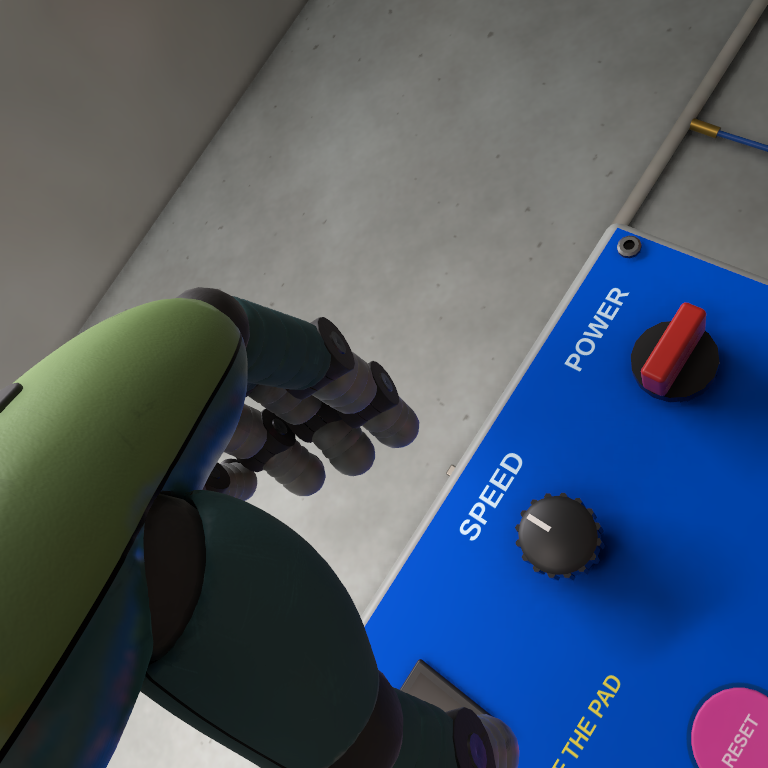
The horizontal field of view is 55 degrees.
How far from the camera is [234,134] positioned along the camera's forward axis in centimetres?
173.6

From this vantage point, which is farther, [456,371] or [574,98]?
[574,98]

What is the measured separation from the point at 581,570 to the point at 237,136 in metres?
1.653

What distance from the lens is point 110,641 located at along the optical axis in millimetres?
81

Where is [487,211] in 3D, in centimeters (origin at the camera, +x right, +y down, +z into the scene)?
(20.0, -33.4, 141.6)

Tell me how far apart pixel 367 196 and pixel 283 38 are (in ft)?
1.815

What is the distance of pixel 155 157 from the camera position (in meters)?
1.660

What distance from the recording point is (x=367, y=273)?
1.472 meters

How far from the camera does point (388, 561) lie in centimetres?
126.5

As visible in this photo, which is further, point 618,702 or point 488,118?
point 488,118

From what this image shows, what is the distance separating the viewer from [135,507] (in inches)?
3.63

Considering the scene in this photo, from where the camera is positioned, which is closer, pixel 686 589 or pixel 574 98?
pixel 686 589

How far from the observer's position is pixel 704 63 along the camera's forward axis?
1347mm

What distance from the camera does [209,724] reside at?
0.101 metres

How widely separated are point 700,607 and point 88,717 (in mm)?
252

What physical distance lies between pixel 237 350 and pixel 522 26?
1.613 meters

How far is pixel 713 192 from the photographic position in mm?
1263

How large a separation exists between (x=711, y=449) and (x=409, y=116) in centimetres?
140.6

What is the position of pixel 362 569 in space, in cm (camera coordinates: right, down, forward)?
(-3.8, 32.4, 127.7)

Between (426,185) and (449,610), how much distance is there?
4.210ft

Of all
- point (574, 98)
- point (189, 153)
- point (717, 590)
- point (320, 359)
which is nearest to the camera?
point (320, 359)

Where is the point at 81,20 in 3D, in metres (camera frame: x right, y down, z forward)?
(-0.578, -0.694, 1.396)

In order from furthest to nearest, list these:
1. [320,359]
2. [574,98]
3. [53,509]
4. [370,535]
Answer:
[574,98], [370,535], [320,359], [53,509]
